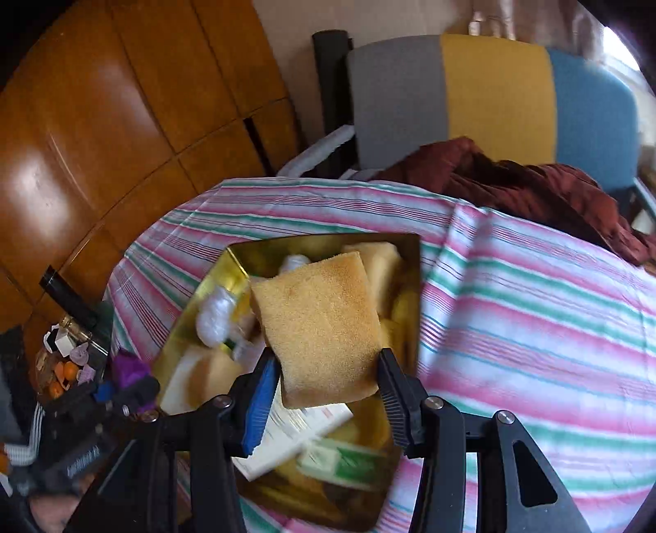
| depth at the spot at pixel (228, 427) | 0.068 meters |
| the spot at pixel (341, 176) camera range | 1.002 meters |
| farther object (the spot at pixel (321, 404) | the spot at pixel (405, 321)) | The spot at pixel (405, 321) |
| the spot at pixel (510, 393) z-depth | 0.168 meters |
| the spot at pixel (405, 321)–the spot at pixel (278, 326) distance | 0.138 meters |
| the spot at pixel (278, 326)/the spot at pixel (210, 248) closer to camera | The spot at pixel (278, 326) |
